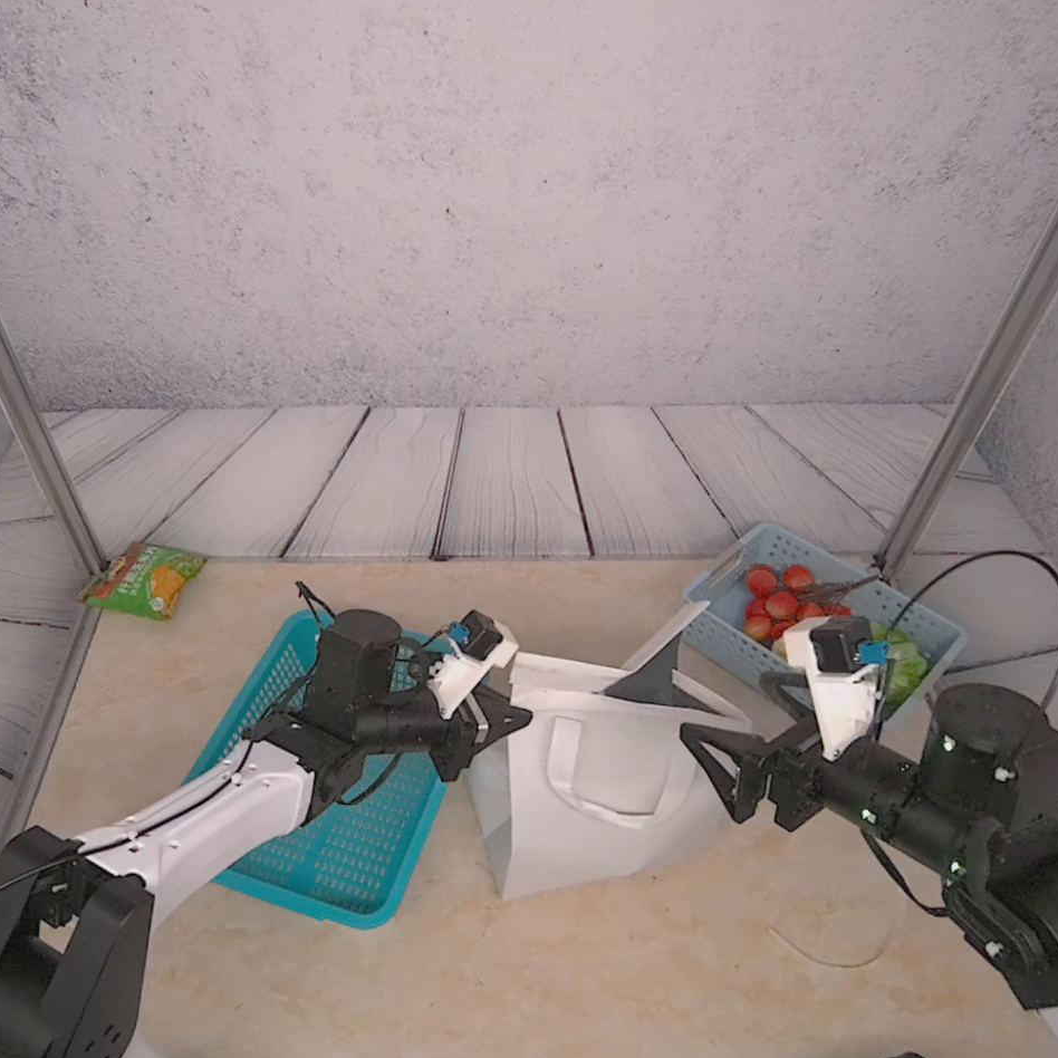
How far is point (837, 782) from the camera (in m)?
0.567
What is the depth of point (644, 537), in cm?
124.8
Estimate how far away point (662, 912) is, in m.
0.901
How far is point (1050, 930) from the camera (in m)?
0.445
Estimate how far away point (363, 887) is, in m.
0.921
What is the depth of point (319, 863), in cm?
94.2
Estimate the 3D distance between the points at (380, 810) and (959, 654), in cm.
72.3
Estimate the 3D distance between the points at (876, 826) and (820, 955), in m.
0.395
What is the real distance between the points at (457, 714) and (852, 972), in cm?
50.5
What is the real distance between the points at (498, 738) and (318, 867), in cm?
29.3
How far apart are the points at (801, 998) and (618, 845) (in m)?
0.241
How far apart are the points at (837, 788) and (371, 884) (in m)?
0.525
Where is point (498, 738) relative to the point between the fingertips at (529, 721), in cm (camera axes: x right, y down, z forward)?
-3.1, 1.4, -1.7
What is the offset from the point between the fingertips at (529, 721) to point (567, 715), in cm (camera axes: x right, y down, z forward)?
3.8, -0.4, 0.9
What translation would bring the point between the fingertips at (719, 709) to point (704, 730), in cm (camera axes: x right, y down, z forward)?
-2.7, 1.0, -4.9
